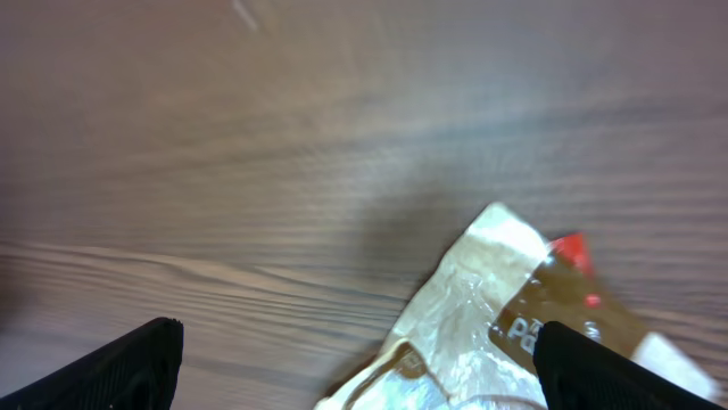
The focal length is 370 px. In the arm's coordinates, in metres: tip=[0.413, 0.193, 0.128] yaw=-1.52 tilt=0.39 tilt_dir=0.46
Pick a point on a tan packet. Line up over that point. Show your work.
Tan packet: at (453, 363)
Where the gripper would land: (397, 244)
Error right in the image ≈ 0.034 m
Error up in the image ≈ -0.063 m
Image right, in the arm's axes = (cos(yaw), sin(yaw)) = (cos(-1.52), sin(-1.52)) = (0.051, -0.999)
Image up, in the arm's axes = (-sin(yaw), cos(yaw)) = (0.999, 0.051)
Move = error right × image right + error up × image up = 0.034 × (0.051, -0.999) + (-0.063) × (0.999, 0.051) = (-0.061, -0.037) m
New position = tip + move = (0.413, 0.193) + (-0.061, -0.037) = (0.352, 0.156) m
Length of the move = √((-0.061)² + (-0.037)²) = 0.071 m
Lined up already (within 0.02 m)? 0.071 ≥ 0.02, so no
